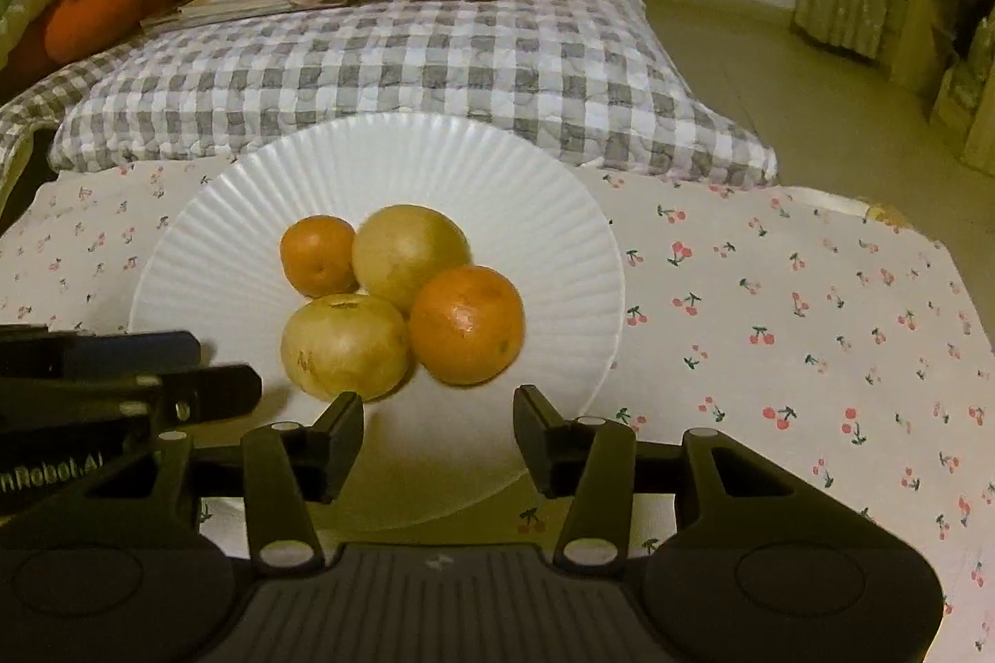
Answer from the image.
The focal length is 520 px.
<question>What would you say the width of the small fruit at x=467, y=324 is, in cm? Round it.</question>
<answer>That'd be about 4 cm.</answer>
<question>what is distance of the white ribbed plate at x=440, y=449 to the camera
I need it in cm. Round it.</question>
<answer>I'd say 16 cm.</answer>
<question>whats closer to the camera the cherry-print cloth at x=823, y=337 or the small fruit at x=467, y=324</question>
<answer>The small fruit is closer to the camera.</answer>
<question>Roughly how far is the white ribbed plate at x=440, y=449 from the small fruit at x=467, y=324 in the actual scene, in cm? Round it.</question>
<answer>Estimated: 4 cm.</answer>
